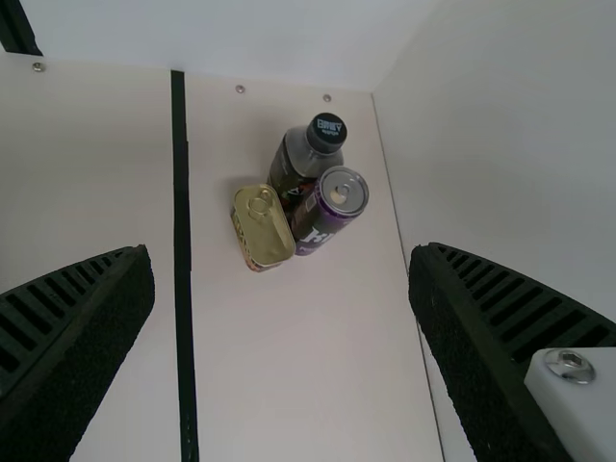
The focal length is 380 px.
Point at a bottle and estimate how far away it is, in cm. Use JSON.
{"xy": [309, 149], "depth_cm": 40.1}
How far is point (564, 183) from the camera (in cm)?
33.8
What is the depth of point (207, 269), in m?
0.46
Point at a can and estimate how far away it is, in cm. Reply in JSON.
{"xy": [337, 201], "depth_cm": 38.0}
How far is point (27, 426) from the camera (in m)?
0.06
